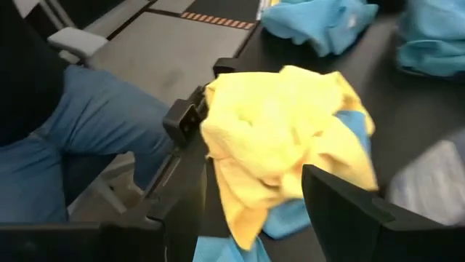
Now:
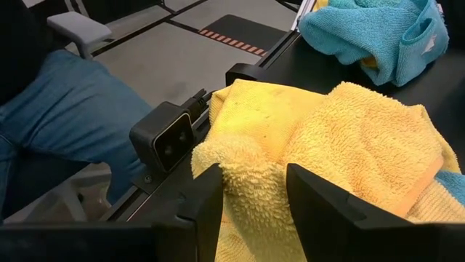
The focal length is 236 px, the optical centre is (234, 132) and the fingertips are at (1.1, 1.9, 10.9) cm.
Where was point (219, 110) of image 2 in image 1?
[212, 97]
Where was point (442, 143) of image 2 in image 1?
[349, 94]
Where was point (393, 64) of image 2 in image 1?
[328, 41]
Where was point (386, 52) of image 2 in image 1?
[320, 34]
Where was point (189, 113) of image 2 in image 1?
[195, 103]
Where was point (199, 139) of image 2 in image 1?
[202, 118]
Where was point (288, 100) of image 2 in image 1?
[258, 82]
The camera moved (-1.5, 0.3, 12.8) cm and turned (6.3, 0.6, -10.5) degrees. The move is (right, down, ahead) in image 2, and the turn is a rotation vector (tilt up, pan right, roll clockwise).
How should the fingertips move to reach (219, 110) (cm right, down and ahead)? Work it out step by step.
Same point in image 1: (212, 97)
Lens distortion: small, but the parallax is too slight for a reliable depth
Depth by eye ≈ 22.4 cm
Right of the camera = (x − centre x) × depth / focal length = (219 − 234) × 22.4 / 236 = -1.4 cm
Down from the camera = (y − centre y) × depth / focal length = (110 − 132) × 22.4 / 236 = -2.1 cm
Offset = (right, down, depth) − fingertips = (-1.4, -2.1, 22.4) − (1.1, 1.9, 10.9) = (-2.5, -4.0, 11.5) cm
Between the fingers? no
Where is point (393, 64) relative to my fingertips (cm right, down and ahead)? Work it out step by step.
Same point in image 1: (328, 41)
Lens distortion: small
Corrected for the turn = (328, 41) rotated by (-6.3, -0.6, 10.5) degrees = (334, 87)
Disparity in x = 334 − 393 = -59 px
Pixels from centre = 334 − 234 = 100 px
Depth = (focal length × move right − pixels from centre × move ahead) / disparity = (236 × (-1.5) − 100 × 12.8) / (-59) = (-354 − 1280) / (-59) = -1634 / (-59) = 27.7 cm
Right of the camera ≈ 18.9 cm
Down from the camera ≈ -8.0 cm
Offset = (right, down, depth) − fingertips = (18.9, -8.0, 27.7) − (1.1, 1.9, 10.9) = (17.8, -9.9, 16.8) cm
Between the fingers? no
